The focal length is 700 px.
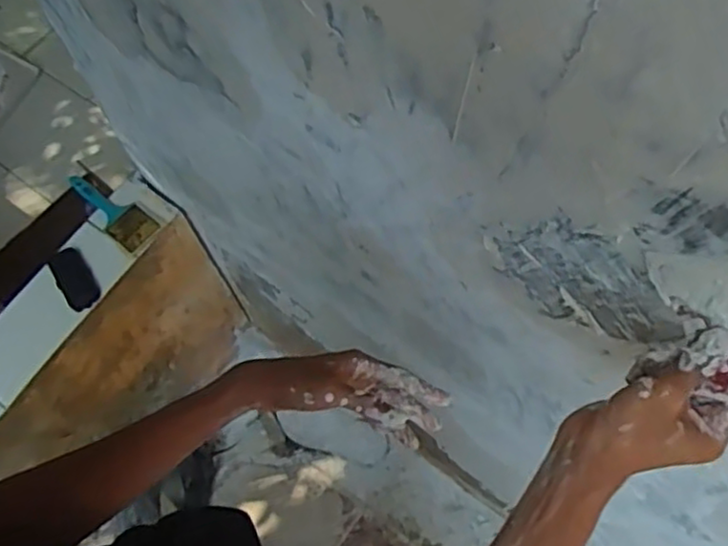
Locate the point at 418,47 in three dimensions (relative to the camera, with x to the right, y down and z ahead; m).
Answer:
(0.036, -0.148, 0.461)

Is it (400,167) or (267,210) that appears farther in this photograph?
(267,210)

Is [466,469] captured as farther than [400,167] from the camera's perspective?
Yes

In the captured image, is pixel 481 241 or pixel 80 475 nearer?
pixel 80 475

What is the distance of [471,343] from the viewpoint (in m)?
0.842

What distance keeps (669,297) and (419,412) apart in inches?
8.97

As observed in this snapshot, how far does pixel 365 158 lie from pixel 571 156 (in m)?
0.234

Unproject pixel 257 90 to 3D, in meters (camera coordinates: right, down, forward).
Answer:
(-0.102, -0.175, 0.672)

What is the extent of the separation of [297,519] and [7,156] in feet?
4.505

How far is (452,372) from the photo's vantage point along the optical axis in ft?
3.170

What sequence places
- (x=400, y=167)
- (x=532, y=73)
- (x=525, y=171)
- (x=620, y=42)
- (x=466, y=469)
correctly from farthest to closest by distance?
(x=466, y=469) > (x=400, y=167) > (x=525, y=171) > (x=532, y=73) > (x=620, y=42)

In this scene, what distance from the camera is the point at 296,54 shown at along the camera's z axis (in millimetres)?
577

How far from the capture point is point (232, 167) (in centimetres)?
89.5

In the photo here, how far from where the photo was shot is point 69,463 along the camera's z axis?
1.701 ft

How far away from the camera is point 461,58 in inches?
17.41

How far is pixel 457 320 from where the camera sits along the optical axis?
80.7 centimetres

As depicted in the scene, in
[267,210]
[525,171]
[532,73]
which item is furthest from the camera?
[267,210]

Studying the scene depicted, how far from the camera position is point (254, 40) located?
0.602 meters

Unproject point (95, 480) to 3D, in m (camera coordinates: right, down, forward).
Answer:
(-0.201, 0.155, 0.525)

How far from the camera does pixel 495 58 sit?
42.3 centimetres

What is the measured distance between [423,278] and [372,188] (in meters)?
0.140

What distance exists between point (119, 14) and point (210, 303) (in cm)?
78.5

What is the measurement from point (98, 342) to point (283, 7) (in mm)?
846
